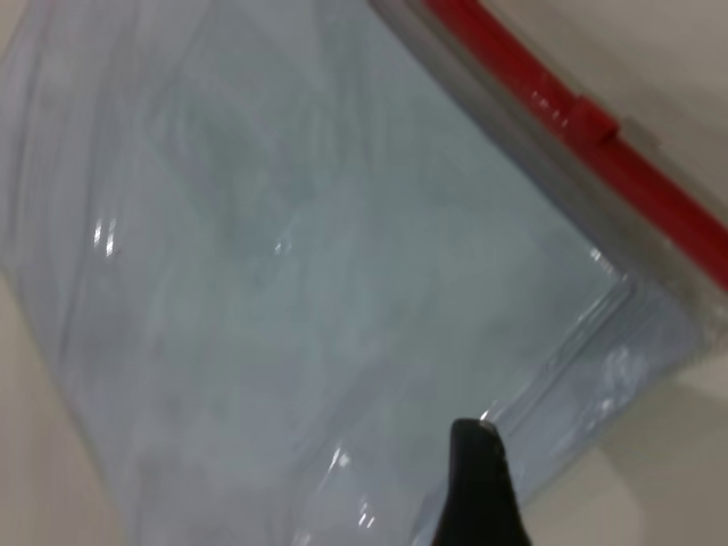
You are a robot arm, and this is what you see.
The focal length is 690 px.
<question>Quick one: depth of the surface at (727,323)?
1: 16.3cm
2: 9.6cm</question>
<answer>1: 16.3cm</answer>
<question>I'd like the distance from the camera to the red zipper at pixel (535,97).
1: 18.7cm
2: 70.1cm
3: 36.2cm</question>
<answer>1: 18.7cm</answer>
<question>Give the depth of the surface at (437,471) relative to the camera.
1: 20.5cm
2: 30.9cm</question>
<answer>1: 20.5cm</answer>
<question>Is the surface at (307,497) further back in the scene than the surface at (577,89)?
1: Yes
2: No</question>
<answer>1: Yes</answer>
<question>Relative to the camera, is the surface at (714,370) farther off than the surface at (97,172)?
1: No
2: Yes</question>
<answer>1: No</answer>
<question>Please report the distance between the lens and the surface at (394,108).
1: 6.4cm
2: 11.8cm
3: 3.5cm
4: 21.8cm</question>
<answer>4: 21.8cm</answer>
